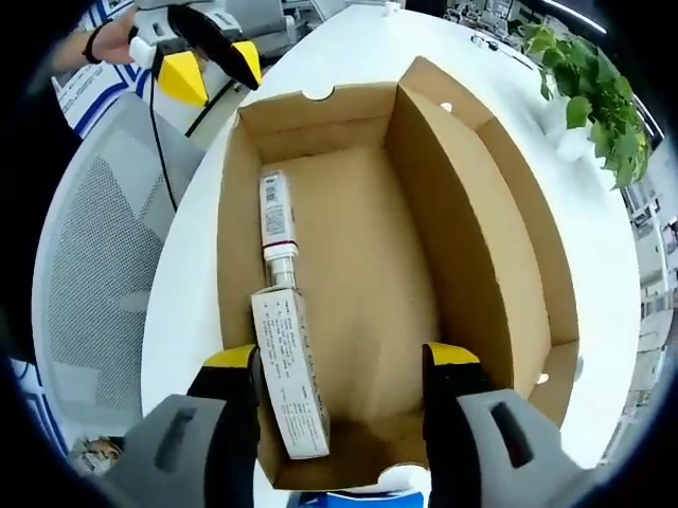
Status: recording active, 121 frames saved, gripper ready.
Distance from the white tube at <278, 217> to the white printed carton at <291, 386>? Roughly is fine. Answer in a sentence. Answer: That's roughly 13 cm.
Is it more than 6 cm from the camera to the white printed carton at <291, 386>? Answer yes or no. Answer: yes
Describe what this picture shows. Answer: A fisheye view from between two yellow-tipped gripper fingers shows an open cardboard box on a white table, holding a white bottle and a printed white carton, with a leafy plant and another gripper nearby.
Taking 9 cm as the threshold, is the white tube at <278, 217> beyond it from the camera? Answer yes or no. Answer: yes
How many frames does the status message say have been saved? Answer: 121 frames
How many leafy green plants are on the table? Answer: There is one leafy green plant.
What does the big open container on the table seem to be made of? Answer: Brown cardboard
